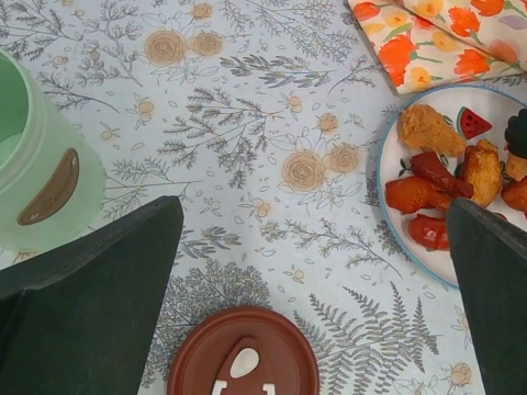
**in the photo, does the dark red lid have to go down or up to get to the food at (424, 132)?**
Up

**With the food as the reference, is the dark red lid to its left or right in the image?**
Left

